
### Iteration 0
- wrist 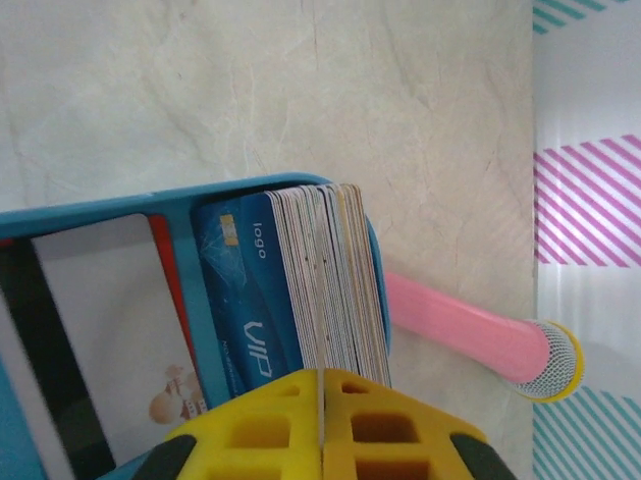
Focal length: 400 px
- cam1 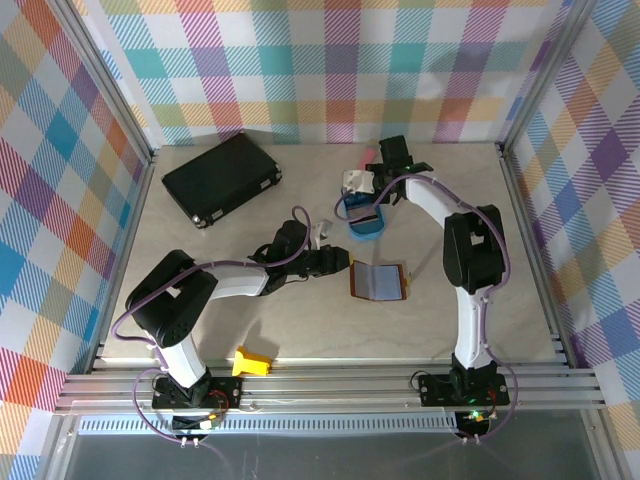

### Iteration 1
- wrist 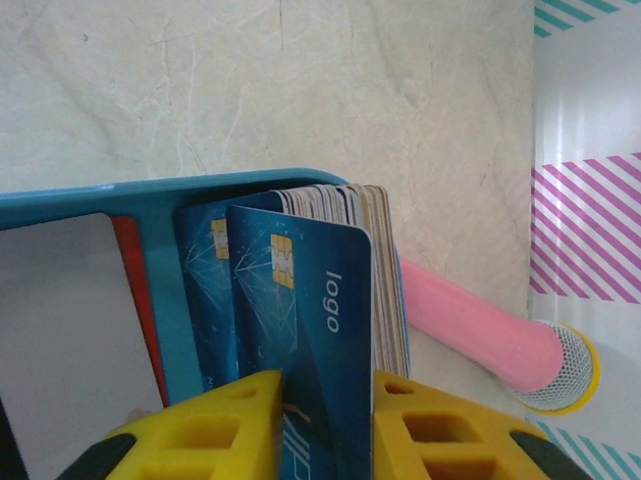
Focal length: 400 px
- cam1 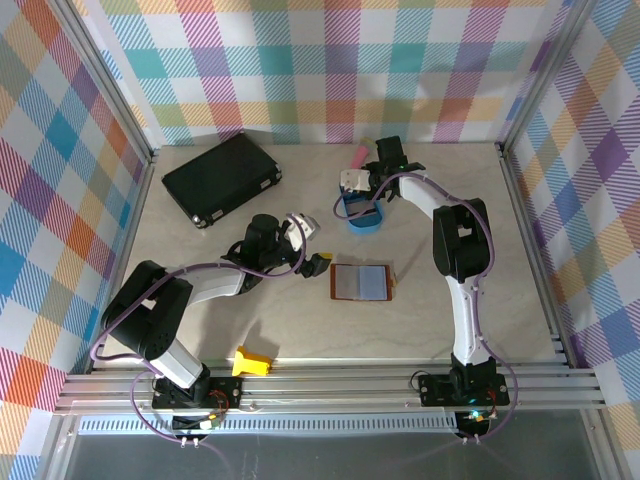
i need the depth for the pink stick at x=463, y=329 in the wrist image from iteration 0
22.6 centimetres.
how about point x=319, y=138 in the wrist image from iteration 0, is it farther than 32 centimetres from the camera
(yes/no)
No.
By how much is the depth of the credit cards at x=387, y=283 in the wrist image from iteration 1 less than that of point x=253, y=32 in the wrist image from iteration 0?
7.2 centimetres.
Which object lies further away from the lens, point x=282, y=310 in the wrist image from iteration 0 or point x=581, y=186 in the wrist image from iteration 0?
Point x=581, y=186 in the wrist image from iteration 0.
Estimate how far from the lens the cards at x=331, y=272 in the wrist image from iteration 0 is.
12.9 centimetres.
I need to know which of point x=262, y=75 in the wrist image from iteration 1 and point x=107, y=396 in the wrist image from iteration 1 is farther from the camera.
Point x=262, y=75 in the wrist image from iteration 1.
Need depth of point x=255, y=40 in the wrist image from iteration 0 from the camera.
17.9 centimetres.
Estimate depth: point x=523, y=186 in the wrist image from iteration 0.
29.9 centimetres.
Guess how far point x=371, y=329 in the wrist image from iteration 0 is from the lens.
13.9 centimetres.
